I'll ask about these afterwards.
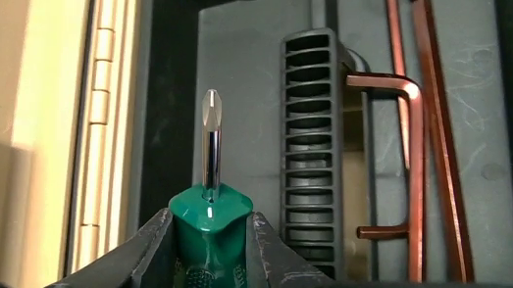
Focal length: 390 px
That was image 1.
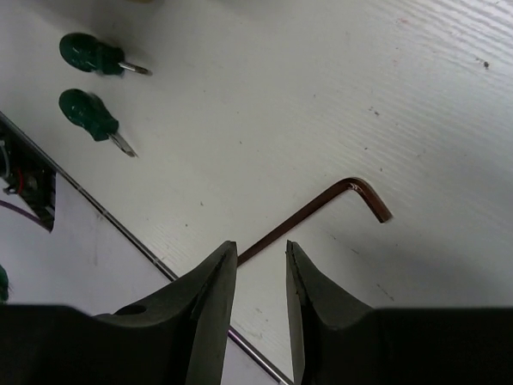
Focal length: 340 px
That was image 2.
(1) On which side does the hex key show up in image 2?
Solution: Right
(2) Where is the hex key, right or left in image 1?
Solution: Right
